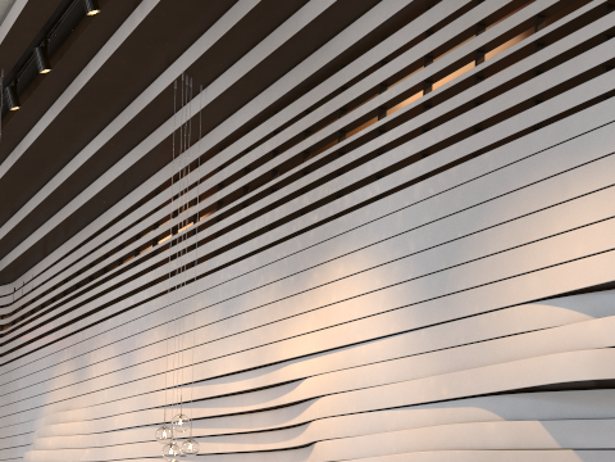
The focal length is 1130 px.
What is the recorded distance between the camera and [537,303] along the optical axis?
7.02m

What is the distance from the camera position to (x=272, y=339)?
391 inches

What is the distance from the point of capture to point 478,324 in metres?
7.46

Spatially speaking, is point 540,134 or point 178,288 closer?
point 540,134

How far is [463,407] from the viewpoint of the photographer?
739 centimetres

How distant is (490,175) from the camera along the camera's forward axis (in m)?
7.60

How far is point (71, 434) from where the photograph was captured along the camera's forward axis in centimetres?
1427

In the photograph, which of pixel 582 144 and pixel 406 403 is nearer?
pixel 582 144

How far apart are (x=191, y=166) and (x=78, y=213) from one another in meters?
3.10

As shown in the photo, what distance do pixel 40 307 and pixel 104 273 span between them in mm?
3186

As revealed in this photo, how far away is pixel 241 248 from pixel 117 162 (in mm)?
3198

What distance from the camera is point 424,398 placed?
305 inches

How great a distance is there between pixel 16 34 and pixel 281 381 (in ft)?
13.6

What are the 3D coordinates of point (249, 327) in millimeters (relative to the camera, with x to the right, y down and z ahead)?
(-526, 871, 10364)

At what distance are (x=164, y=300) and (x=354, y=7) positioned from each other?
14.4 ft

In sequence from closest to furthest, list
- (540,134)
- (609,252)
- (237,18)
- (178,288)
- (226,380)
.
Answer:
(609,252), (540,134), (237,18), (226,380), (178,288)

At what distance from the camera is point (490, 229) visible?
24.6 ft

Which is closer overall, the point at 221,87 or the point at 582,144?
the point at 582,144

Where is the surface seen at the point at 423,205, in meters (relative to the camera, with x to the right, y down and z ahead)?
(0.80, -0.16, 8.21)

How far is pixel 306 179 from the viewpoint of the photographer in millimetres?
9788

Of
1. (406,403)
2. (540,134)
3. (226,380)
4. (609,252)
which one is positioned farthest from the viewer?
(226,380)

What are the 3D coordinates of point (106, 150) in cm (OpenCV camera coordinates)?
(-226, -90, 1294)

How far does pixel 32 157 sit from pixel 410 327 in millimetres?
7099
